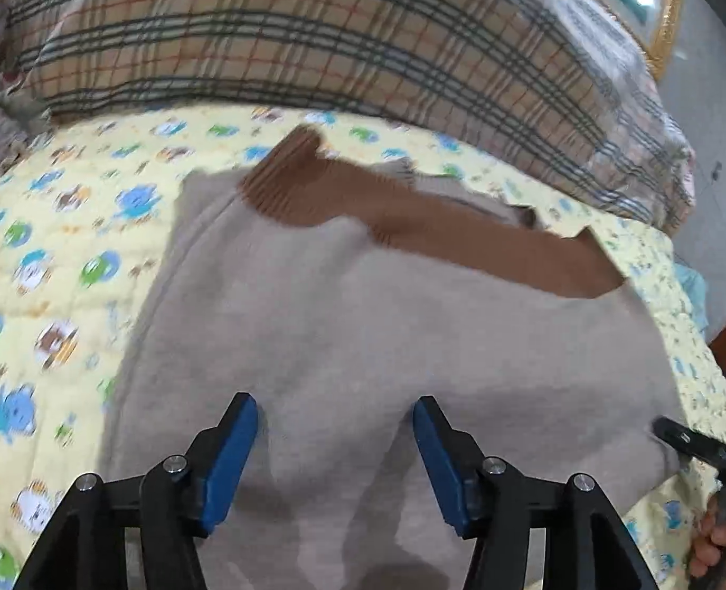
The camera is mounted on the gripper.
Question: Camera-to-pixel column 429, row 427 range (inches)? Round it.
Answer: 4

Question: Tell me the distance between the camera and pixel column 242, row 331. Measure in inches. Round it.
Answer: 5

Question: At what distance from the camera does pixel column 602, row 433 appear (inches)? Round it.
Answer: 6

Question: Say which is nearer to the lens: pixel column 301, row 151 or pixel column 395, row 489.
Answer: pixel column 395, row 489

Question: Based on this photo, what's the distance between pixel column 429, row 427 and pixel column 292, row 41 (inches)? Round it.
Answer: 13

Question: Check if pixel column 292, row 41 is closer to camera than pixel column 397, row 494. Reply YES or NO.
Answer: NO.

Question: Please estimate how far pixel column 301, row 151 lies from pixel column 602, row 433. Measure in inches. Round it.
Answer: 11

